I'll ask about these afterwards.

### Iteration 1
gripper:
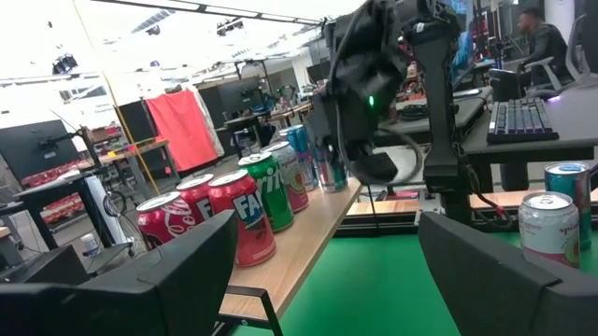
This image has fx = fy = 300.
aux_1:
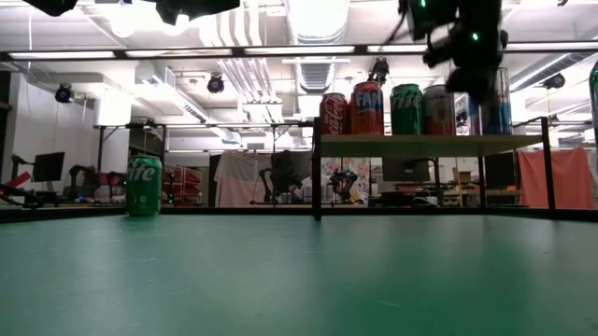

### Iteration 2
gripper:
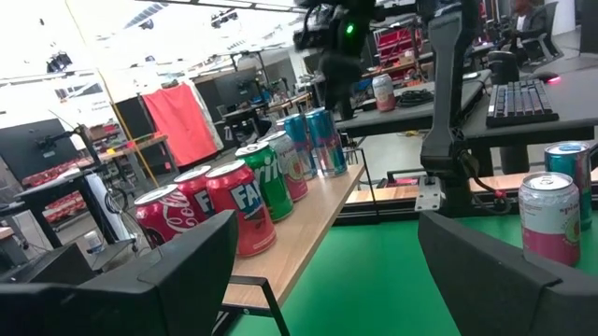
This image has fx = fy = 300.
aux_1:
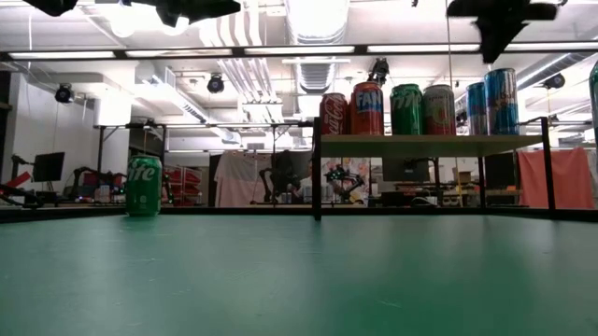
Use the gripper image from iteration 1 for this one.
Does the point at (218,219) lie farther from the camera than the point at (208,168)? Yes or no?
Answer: no
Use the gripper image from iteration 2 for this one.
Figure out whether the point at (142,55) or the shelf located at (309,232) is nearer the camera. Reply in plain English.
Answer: Going with the shelf located at (309,232).
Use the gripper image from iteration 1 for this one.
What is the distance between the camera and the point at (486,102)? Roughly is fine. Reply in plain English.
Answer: Somewhere near 4 ft.
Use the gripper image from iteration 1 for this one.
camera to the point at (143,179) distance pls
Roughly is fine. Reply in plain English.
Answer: 12 ft or so.
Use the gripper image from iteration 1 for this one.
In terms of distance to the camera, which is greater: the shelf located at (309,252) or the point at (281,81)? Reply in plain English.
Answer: Probably the point at (281,81).
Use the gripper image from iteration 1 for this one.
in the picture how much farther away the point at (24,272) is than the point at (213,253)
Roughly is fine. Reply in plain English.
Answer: By about 6 ft.
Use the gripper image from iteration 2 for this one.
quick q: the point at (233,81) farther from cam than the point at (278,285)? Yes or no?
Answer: yes
